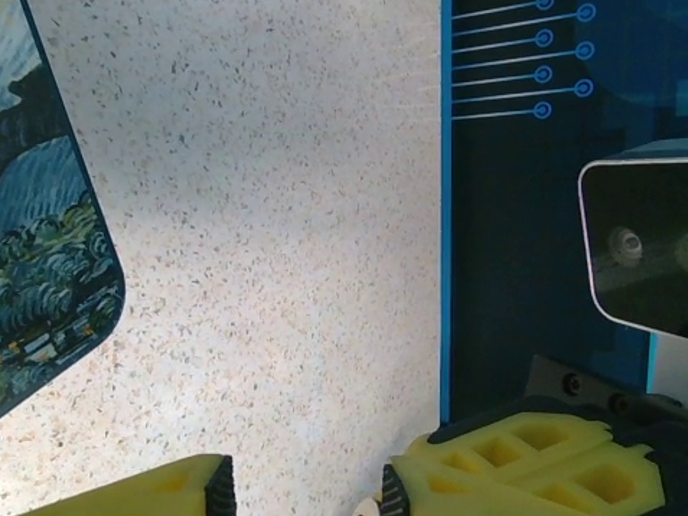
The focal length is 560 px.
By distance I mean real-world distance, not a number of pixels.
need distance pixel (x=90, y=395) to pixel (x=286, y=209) 16.6 centimeters
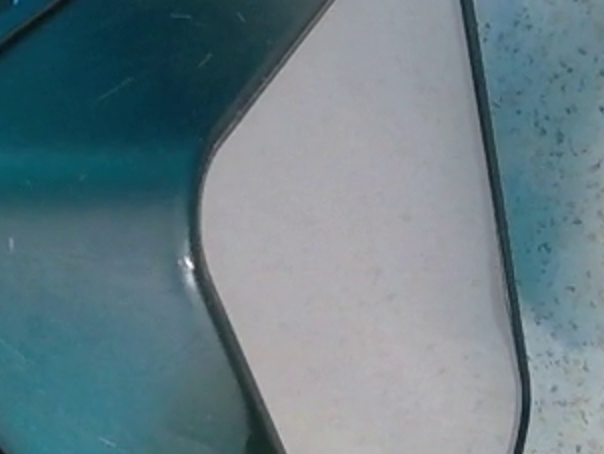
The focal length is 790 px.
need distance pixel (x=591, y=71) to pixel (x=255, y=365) 16.7 centimeters
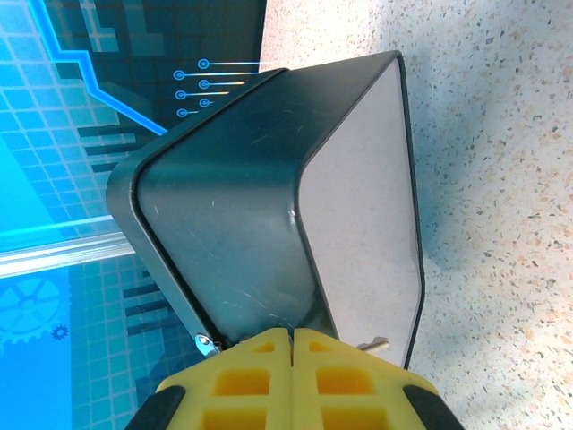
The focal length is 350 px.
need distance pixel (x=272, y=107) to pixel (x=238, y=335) 8.9 centimeters
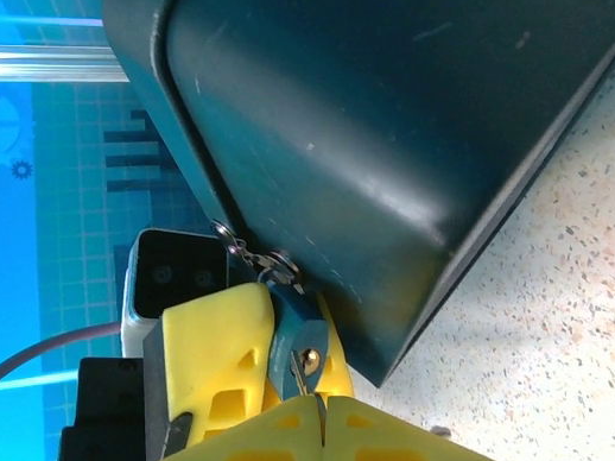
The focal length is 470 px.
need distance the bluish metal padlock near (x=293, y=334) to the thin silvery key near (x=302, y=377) 1.3 centimeters
